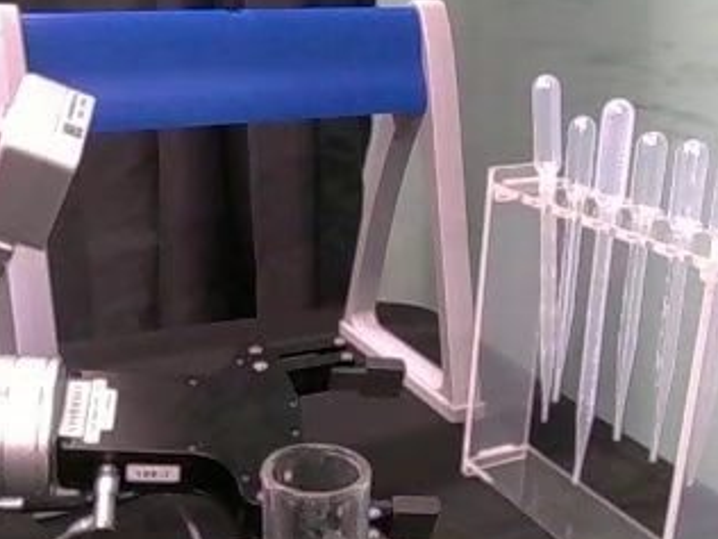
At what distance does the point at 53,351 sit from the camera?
486mm

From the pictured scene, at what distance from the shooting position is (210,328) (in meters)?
0.76

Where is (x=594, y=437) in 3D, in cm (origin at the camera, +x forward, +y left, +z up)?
(59.9, -15.0, -10.8)

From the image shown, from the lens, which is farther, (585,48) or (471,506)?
(585,48)

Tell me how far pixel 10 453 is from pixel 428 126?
36.7 cm

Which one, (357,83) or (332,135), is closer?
(357,83)

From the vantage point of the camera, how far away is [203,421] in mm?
354

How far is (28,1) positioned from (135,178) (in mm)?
255

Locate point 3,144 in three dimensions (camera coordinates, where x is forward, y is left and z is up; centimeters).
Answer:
(25.1, 10.4, 3.7)

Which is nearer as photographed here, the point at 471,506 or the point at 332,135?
the point at 471,506

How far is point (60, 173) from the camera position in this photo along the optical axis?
25.6cm

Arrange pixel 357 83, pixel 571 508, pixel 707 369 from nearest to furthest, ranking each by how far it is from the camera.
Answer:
pixel 707 369
pixel 571 508
pixel 357 83

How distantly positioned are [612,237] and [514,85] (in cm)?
69.5

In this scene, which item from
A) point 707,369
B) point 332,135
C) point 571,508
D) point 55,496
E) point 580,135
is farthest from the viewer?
point 332,135

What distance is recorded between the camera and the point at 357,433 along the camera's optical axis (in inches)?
23.63

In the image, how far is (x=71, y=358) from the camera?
69.7cm

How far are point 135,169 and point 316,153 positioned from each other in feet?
0.90

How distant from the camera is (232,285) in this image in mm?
1059

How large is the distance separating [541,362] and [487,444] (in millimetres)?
62

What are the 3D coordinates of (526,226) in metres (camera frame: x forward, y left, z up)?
(0.517, -0.092, 0.024)

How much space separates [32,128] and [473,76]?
999mm

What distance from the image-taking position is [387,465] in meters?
0.56

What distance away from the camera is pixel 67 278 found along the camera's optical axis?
1.10 meters
